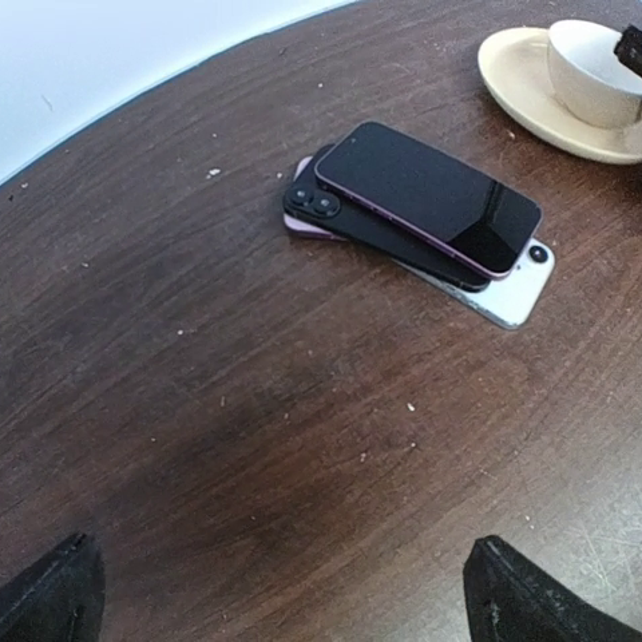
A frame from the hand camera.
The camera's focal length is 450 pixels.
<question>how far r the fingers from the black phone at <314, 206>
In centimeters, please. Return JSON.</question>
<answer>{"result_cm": 23.4}</answer>
